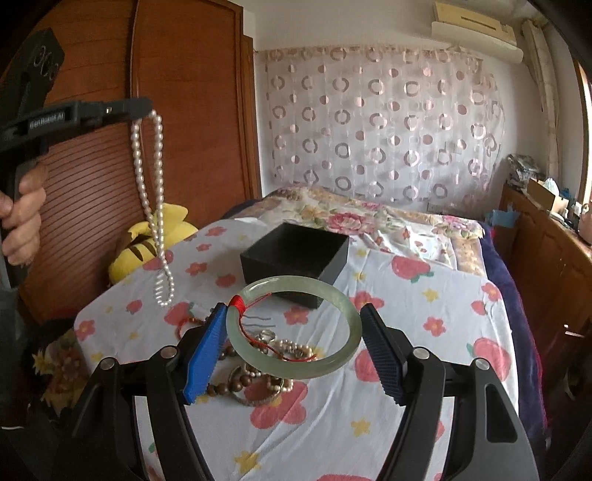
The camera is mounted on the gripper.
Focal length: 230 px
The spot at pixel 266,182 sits 2.43 metres from the camera.
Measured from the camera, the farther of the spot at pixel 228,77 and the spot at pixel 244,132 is the spot at pixel 244,132.
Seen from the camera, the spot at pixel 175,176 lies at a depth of 0.91 metres.
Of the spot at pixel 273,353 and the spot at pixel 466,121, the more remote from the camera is the spot at pixel 466,121.
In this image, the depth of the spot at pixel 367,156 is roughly 1.86 metres.
